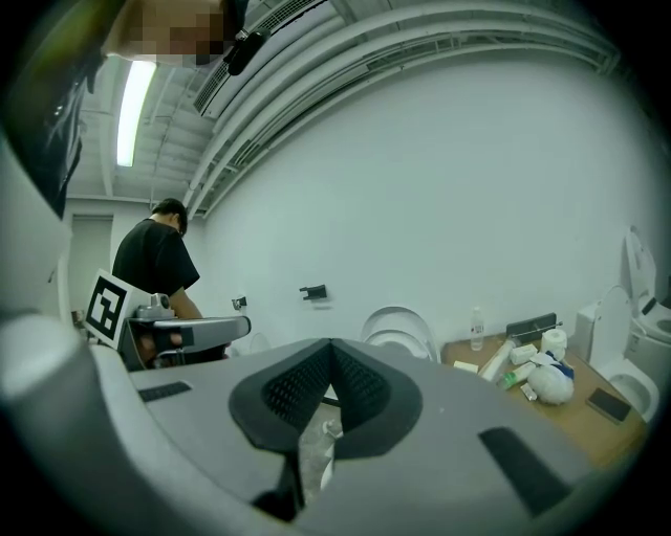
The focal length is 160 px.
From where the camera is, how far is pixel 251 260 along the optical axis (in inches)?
64.11

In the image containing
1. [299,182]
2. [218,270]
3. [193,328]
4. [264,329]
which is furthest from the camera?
[218,270]

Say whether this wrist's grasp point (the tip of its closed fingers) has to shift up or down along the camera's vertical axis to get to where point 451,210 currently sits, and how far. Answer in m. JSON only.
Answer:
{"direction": "up", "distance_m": 0.336}

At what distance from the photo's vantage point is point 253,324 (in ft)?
5.503

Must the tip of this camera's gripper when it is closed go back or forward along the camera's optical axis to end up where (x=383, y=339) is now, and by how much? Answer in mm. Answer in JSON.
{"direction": "forward", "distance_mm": 580}

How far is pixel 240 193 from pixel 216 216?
32.80 inches

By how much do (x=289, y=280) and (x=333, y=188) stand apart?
81.8 centimetres

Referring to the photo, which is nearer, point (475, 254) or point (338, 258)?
point (475, 254)

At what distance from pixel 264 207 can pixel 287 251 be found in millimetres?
580

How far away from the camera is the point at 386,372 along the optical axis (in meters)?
0.060

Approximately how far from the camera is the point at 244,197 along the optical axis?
1712 mm

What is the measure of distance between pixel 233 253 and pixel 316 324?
144.8 centimetres

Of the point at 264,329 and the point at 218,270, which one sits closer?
the point at 264,329

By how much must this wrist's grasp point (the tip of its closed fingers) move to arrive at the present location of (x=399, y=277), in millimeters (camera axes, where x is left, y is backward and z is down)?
(-410, -776, 38)

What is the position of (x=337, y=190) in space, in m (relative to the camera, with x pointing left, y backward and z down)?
(-0.042, -1.074, -0.521)

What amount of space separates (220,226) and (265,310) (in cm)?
153.8

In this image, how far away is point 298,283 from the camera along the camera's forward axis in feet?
4.195

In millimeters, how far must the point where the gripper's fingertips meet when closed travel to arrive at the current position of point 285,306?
1369

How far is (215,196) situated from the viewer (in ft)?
7.140

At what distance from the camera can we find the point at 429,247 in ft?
2.604

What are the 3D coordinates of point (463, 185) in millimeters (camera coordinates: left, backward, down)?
(-734, -672, -426)

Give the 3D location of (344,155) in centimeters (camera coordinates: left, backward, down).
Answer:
(-9.7, -103.5, -79.1)

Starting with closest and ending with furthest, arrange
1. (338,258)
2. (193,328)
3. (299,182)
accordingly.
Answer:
(193,328) → (338,258) → (299,182)

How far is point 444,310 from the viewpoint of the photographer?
2.476 feet

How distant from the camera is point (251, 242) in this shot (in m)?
1.625

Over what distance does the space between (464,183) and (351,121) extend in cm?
94.0

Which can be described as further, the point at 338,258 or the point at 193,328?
the point at 338,258
